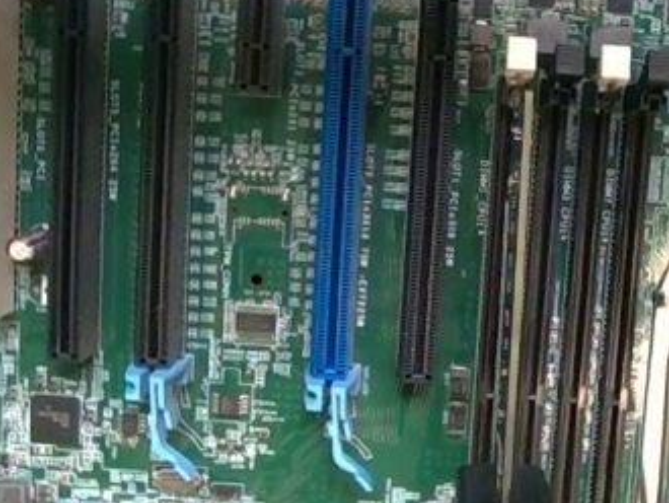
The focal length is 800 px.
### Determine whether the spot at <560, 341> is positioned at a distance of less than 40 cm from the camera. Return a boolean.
True

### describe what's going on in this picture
this is a close view of a green circuit board with several long expansion slots running up and down, most of them black and one bright blue. two of the slots have light blue latches at their lower ends, and there are memory slots with white and black clips on the right. small chips and lots of tiny components fill the spaces between them.

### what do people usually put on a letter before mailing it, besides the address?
a postage stamp

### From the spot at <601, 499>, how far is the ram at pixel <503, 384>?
4 cm

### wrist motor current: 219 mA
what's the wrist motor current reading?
219 mA

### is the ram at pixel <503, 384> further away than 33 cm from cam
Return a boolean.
False

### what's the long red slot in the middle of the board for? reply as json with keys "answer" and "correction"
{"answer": "it's a pcie slot for expansion cards", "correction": "the long slot in the middle is blue, not red"}

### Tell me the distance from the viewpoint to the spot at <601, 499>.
20 cm

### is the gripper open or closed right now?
looks nearly closed, but it's hard to be sure

